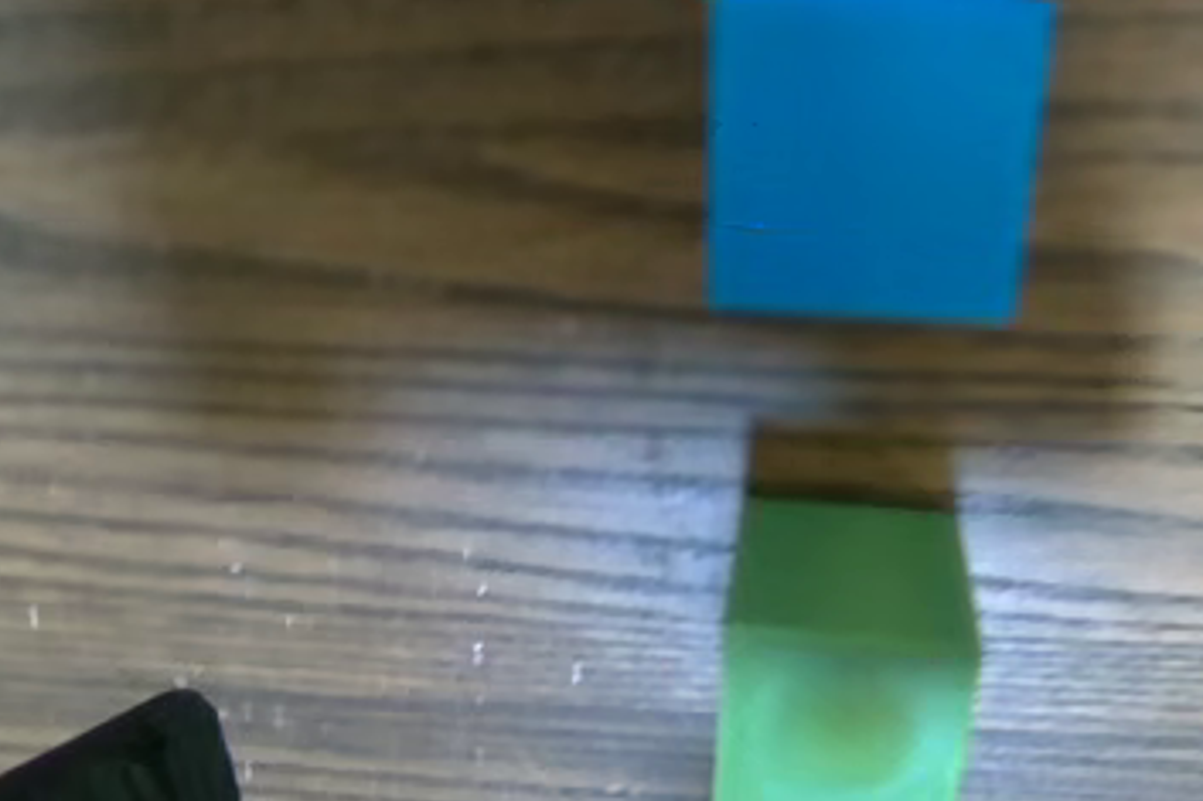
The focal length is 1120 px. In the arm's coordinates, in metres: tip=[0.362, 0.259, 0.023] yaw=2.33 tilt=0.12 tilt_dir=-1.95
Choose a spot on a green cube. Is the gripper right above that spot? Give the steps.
Green cube: pixel (846, 676)
Spot straight below the gripper: (770, 668)
Error right in the picture ≈ 0.007 m
Error up in the picture ≈ 0.000 m
Picture right, in the arm's axes = (cos(yaw), sin(yaw)) = (cos(2.33), sin(2.33)) = (-0.688, 0.725)
Picture up, in the arm's axes = (-sin(yaw), cos(yaw)) = (-0.725, -0.688)
Move = error right · picture right + error up · picture up = 0.007 · (-0.688, 0.725) + 0.000 · (-0.725, -0.688) = (-0.005, 0.005) m
Goal = tip + move = (0.362, 0.259) + (-0.005, 0.005) = (0.357, 0.264) m
Length of the move = √((-0.005)² + 0.005²) = 0.007 m
Lined up (within 0.02 m)? 0.007 < 0.02, so yes
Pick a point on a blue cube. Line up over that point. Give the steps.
Blue cube: pixel (880, 144)
Spot straight below the gripper: (770, 668)
Error right in the picture ≈ 0.009 m
Error up in the picture ≈ 0.053 m
Picture right, in the arm's axes = (cos(yaw), sin(yaw)) = (cos(2.33), sin(2.33)) = (-0.688, 0.725)
Picture up, in the arm's axes = (-sin(yaw), cos(yaw)) = (-0.725, -0.688)
Move = error right · picture right + error up · picture up = 0.009 · (-0.688, 0.725) + 0.053 · (-0.725, -0.688) = (-0.045, -0.030) m
Goal = tip + move = (0.362, 0.259) + (-0.045, -0.030) = (0.317, 0.229) m
Length of the move = √((-0.045)² + (-0.030)²) = 0.054 m
Already lined up (within 0.02 m)? 0.054 ≥ 0.02, so no
